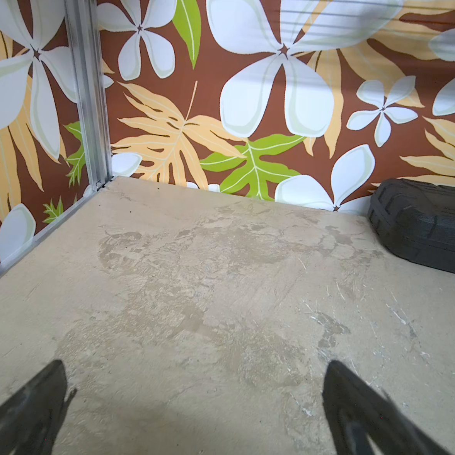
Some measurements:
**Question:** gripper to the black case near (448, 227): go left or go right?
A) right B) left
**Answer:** A

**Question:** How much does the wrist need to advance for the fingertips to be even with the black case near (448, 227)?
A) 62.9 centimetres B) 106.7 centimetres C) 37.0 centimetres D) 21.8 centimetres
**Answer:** D

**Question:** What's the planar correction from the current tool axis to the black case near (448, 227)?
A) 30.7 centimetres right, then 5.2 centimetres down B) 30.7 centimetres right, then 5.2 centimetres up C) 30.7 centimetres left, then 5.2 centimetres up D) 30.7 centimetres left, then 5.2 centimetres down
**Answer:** A

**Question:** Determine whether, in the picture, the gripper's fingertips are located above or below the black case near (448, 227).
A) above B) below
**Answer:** B

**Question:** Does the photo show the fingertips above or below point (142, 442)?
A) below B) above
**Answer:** B

